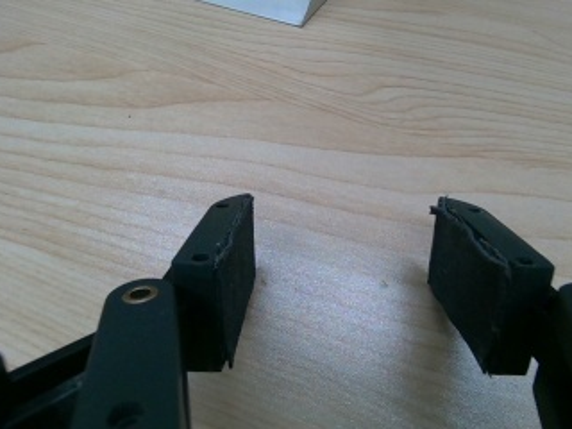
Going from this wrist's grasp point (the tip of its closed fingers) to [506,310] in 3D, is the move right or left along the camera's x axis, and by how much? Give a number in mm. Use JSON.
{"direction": "right", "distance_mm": 23}

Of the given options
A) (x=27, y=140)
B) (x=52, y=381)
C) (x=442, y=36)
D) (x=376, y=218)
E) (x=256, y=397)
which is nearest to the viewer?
(x=52, y=381)

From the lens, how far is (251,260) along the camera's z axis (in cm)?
10.5

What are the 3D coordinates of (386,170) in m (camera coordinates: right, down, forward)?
(0.035, -0.015, 0.132)

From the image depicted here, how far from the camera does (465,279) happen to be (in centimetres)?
7.8

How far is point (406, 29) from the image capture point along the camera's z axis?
182 mm

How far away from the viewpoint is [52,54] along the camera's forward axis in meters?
0.172

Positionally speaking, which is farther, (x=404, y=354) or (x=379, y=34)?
(x=379, y=34)

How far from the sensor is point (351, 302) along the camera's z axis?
0.106 m

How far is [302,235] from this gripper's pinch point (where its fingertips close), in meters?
0.013

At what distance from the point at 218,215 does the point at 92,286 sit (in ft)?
0.159

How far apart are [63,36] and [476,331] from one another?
20.1 cm

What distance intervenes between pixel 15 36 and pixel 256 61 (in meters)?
0.109

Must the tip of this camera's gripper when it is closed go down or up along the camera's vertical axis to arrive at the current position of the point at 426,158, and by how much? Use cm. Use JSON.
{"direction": "up", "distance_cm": 2.9}

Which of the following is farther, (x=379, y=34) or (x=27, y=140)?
(x=379, y=34)

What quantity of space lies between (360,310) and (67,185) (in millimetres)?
102

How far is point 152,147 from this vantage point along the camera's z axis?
0.140 m

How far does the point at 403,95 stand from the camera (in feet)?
0.508

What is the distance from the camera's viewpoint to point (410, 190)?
128 millimetres

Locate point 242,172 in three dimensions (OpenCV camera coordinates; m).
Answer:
(-0.014, -0.014, 0.133)

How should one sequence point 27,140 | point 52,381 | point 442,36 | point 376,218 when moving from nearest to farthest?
point 52,381
point 376,218
point 27,140
point 442,36

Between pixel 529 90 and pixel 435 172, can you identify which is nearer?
pixel 435 172

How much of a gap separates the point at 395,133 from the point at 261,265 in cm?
7.2

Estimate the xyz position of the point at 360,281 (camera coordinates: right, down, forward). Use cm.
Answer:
(2.1, 1.9, 11.0)

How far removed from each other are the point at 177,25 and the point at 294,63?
0.199 ft

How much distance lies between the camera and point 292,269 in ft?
0.368

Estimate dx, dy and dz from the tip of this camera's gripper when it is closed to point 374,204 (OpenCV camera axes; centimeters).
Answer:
(1.2, -1.2, 1.3)
